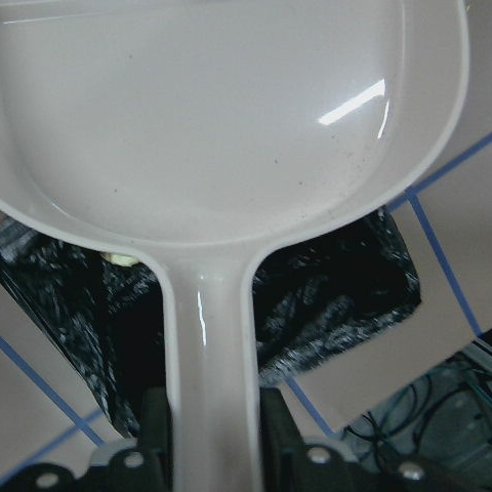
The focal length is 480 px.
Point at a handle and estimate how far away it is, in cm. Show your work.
Pixel: (211, 371)
Opposite edges: (168, 378), (257, 374)
Size in pixels = √((257 - 168)² + (378 - 374)²) = 89 px
Real size ≈ 2.8 cm
Depth = focal length · real size / size in pixels = 480 · 2.8 / 89 = 15.1 cm
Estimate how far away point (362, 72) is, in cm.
22.6
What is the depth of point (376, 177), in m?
0.21
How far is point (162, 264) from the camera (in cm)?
16.6
